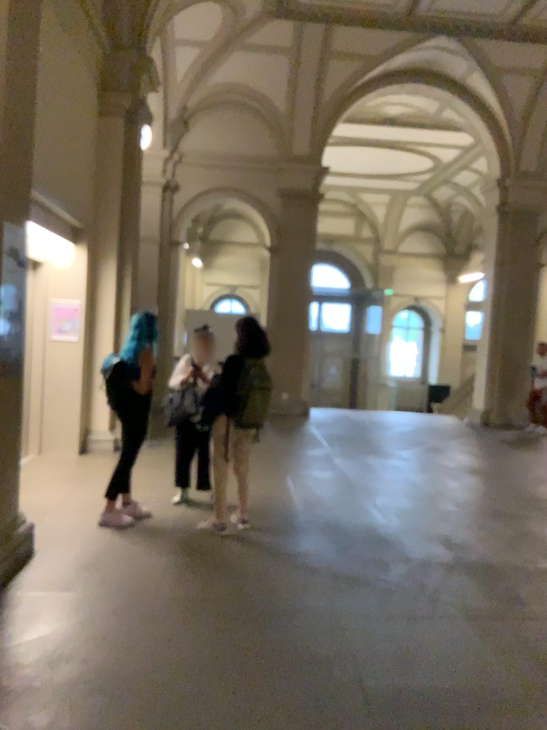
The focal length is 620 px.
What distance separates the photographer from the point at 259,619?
10.9 ft

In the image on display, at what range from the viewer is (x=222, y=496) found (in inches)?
191

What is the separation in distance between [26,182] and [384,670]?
328 cm

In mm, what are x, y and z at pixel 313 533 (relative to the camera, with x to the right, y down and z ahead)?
(298, 1313, 4762)

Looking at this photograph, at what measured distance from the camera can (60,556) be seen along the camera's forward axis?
400 cm

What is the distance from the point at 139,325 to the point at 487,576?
121 inches

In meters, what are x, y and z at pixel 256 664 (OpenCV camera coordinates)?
(-0.08, 1.40, 2.87)

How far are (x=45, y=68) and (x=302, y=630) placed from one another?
4.50m

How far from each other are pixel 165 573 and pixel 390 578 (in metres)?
1.43

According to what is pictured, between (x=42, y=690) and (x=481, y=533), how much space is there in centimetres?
354

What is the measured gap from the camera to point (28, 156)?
3.66m

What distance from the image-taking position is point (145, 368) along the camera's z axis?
472cm

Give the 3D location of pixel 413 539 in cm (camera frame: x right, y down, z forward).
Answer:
(106, 135, 473)

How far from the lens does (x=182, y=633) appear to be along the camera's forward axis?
3.12 m

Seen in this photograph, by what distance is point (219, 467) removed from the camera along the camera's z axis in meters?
4.82

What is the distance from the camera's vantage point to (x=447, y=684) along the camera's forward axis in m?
2.79

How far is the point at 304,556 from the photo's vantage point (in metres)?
4.30
